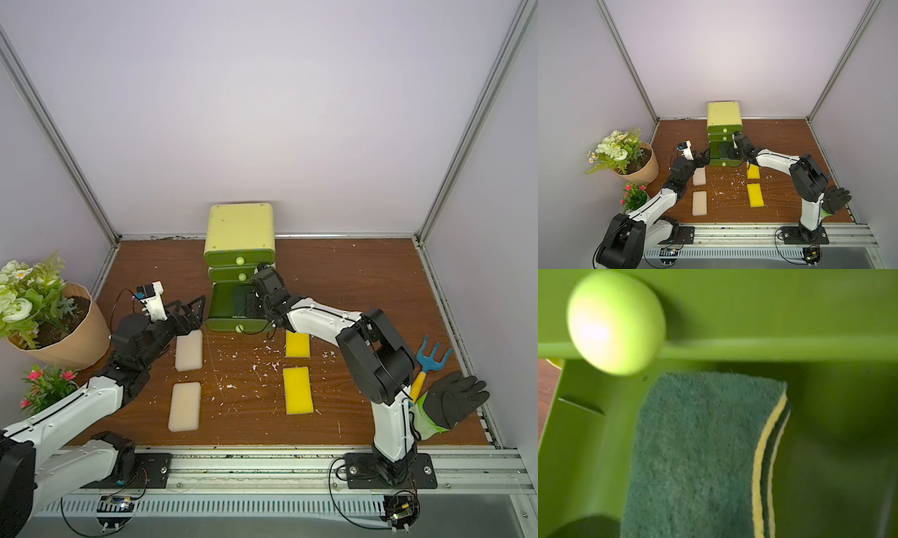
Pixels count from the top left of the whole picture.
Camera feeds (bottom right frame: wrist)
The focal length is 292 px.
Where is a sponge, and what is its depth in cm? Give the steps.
Location: (690, 498)
Endpoints: (624, 506), (774, 535)
Apparent span = sqrt((774 - 624)^2 + (535 - 506)^2) = 153 px
Real span: about 7.2 cm
Depth = focal length * real span / apparent span = 292 * 7.2 / 153 = 13.7 cm
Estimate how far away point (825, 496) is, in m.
0.15
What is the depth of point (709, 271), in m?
0.07
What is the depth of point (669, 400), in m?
0.15
